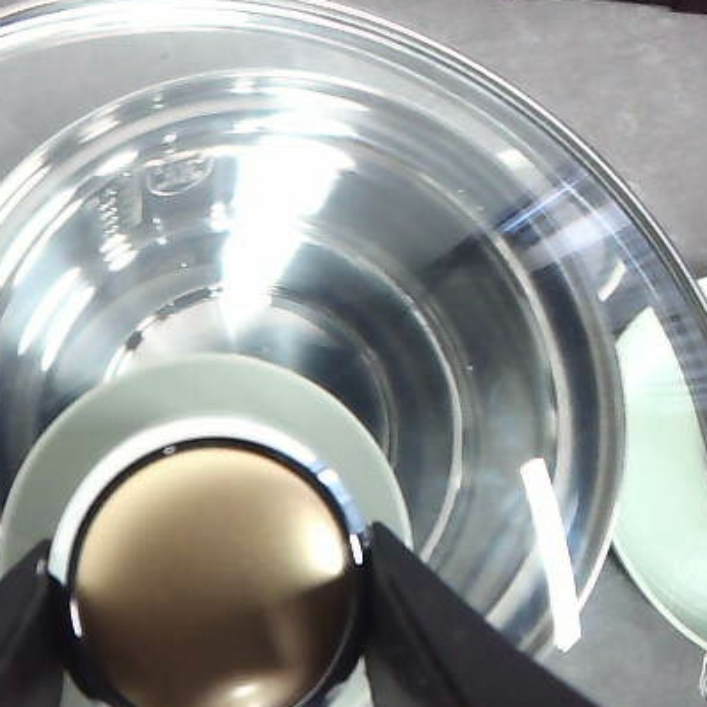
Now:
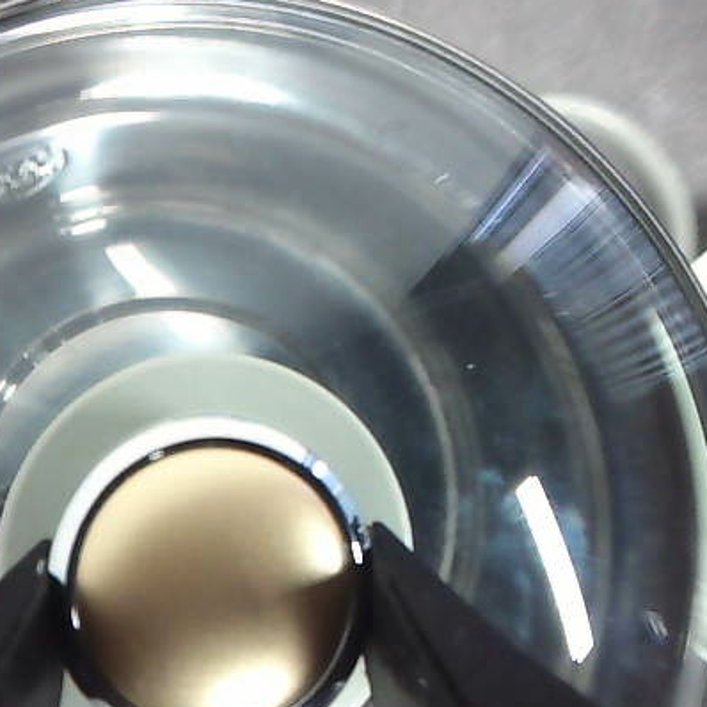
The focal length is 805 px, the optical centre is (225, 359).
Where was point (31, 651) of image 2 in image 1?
on the gripper
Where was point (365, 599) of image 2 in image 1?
on the gripper
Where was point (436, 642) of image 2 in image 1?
on the gripper
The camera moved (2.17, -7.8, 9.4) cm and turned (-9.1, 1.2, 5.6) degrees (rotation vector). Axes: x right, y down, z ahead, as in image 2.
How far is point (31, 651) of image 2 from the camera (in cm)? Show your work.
In image 1: it moves with the camera, so can't triangulate
Depth: about 9.3 cm
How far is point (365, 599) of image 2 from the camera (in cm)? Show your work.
In image 1: it moves with the camera, so can't triangulate
Depth: about 10.9 cm
